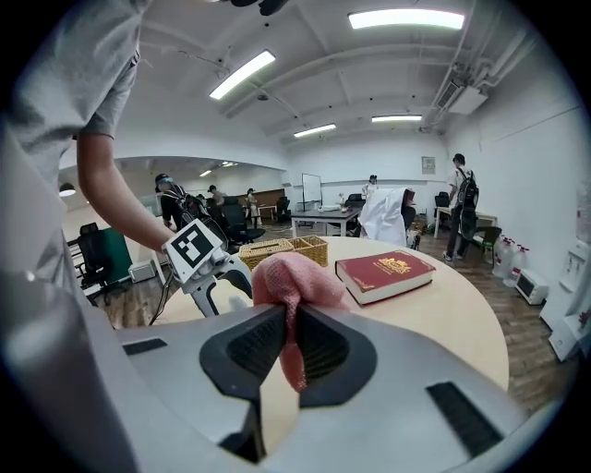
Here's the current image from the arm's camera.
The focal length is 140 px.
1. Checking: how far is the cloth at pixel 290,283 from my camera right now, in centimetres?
~10.5 cm
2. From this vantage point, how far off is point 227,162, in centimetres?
~334.4 cm
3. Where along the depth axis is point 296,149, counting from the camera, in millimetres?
~4991 mm
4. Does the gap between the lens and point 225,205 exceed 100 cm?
yes
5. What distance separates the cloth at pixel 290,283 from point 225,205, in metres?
~2.711 m
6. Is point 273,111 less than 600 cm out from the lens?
yes
